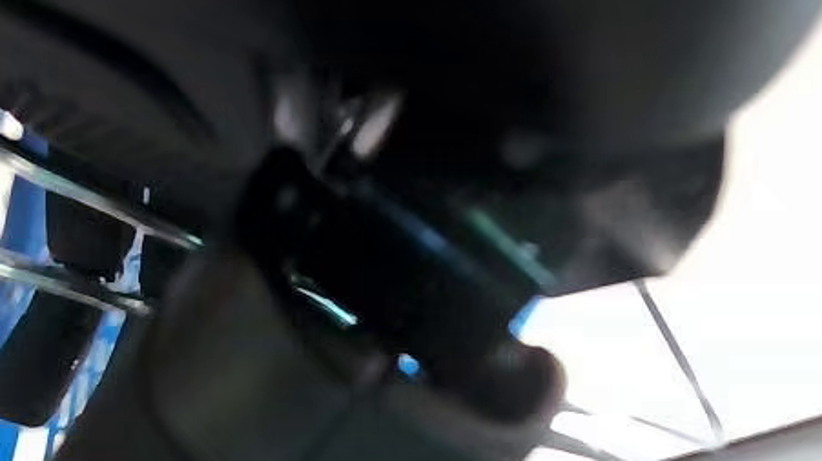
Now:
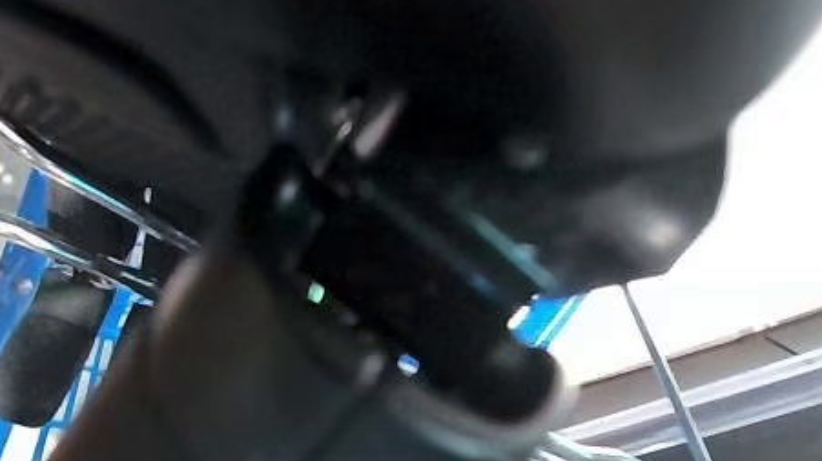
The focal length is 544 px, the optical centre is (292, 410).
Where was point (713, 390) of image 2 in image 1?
out of view
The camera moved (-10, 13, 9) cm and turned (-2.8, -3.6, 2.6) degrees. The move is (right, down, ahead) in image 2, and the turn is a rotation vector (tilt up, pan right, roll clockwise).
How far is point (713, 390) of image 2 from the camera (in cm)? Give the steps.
Same point in image 1: out of view, so can't triangulate
Depth ~ 49.5 cm
